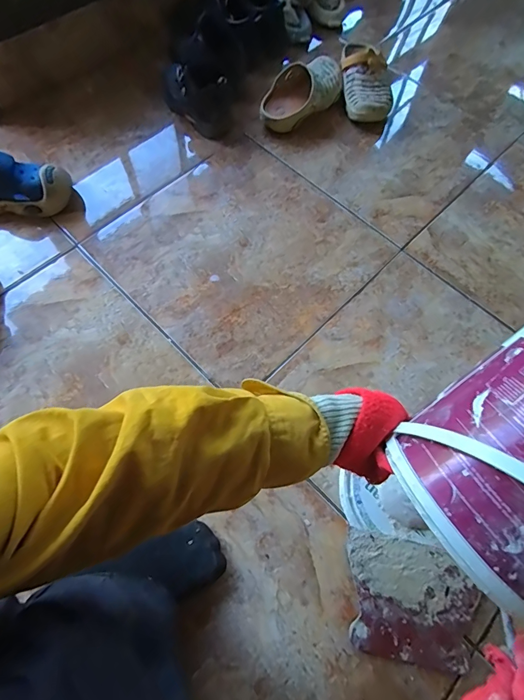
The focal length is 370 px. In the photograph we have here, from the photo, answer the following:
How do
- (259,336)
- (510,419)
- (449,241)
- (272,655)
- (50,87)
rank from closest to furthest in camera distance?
(510,419) < (272,655) < (259,336) < (449,241) < (50,87)

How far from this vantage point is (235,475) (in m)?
0.287

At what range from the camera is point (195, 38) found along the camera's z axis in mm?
727

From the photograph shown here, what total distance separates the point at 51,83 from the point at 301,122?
537 mm

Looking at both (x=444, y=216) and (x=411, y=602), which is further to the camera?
(x=444, y=216)

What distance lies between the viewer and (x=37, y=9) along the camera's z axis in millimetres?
687

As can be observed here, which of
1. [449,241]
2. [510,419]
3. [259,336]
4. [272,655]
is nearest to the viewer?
[510,419]

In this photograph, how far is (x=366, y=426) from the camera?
1.068 ft

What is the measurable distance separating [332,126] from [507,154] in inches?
14.26

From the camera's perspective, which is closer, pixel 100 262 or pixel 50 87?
pixel 100 262

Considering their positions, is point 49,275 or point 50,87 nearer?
point 49,275

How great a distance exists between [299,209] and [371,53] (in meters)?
0.378

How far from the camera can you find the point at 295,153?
748 mm

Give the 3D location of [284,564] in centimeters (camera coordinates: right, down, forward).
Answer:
(2.8, 26.5, 46.1)

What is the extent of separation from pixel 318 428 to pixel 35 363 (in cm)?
45.9

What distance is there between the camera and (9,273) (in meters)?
0.617

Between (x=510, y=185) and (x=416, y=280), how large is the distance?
0.310 meters

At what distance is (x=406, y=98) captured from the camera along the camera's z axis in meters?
0.784

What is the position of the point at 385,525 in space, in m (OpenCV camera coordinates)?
(0.155, 0.221, 0.468)

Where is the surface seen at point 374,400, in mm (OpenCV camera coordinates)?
(102, 45, 335)

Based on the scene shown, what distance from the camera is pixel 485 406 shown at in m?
0.285

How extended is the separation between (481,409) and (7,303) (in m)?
0.665

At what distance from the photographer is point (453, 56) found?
85.9cm
